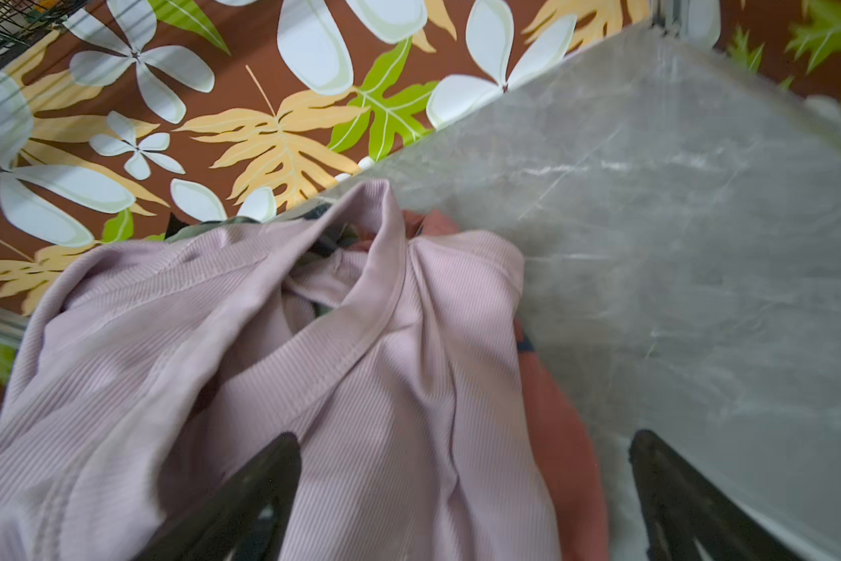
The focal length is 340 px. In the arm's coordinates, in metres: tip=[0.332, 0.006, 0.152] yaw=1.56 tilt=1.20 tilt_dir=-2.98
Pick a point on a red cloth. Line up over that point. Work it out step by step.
Red cloth: pixel (562, 448)
Spot straight below the gripper: (529, 489)
Error right in the picture: about 0.013 m
Error up in the picture: about 0.020 m
Picture right, in the arm's axes = (cos(yaw), sin(yaw)) = (cos(1.56), sin(1.56)) = (0.011, 1.000)
Picture up, in the arm's axes = (-sin(yaw), cos(yaw)) = (-1.000, 0.011)
Move = error right * picture right + error up * picture up = 0.013 * (0.011, 1.000) + 0.020 * (-1.000, 0.011) = (-0.020, 0.013) m
New position = tip + move = (0.332, 0.006) + (-0.020, 0.013) = (0.312, 0.019) m
Distance to move = sqrt((-0.020)^2 + 0.013^2) = 0.024 m
Lined up before moving (within 0.02 m)? 0.024 >= 0.02, so no
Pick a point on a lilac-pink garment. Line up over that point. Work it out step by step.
Lilac-pink garment: pixel (390, 380)
Spot straight below the gripper: (529, 489)
Error right in the picture: about -0.043 m
Error up in the picture: about 0.036 m
Picture right, in the arm's axes = (cos(yaw), sin(yaw)) = (cos(1.56), sin(1.56)) = (0.011, 1.000)
Picture up, in the arm's axes = (-sin(yaw), cos(yaw)) = (-1.000, 0.011)
Move = error right * picture right + error up * picture up = -0.043 * (0.011, 1.000) + 0.036 * (-1.000, 0.011) = (-0.036, -0.043) m
New position = tip + move = (0.332, 0.006) + (-0.036, -0.043) = (0.296, -0.037) m
Distance to move = sqrt((-0.036)^2 + (-0.043)^2) = 0.056 m
Lined up before moving (within 0.02 m)? 0.056 >= 0.02, so no
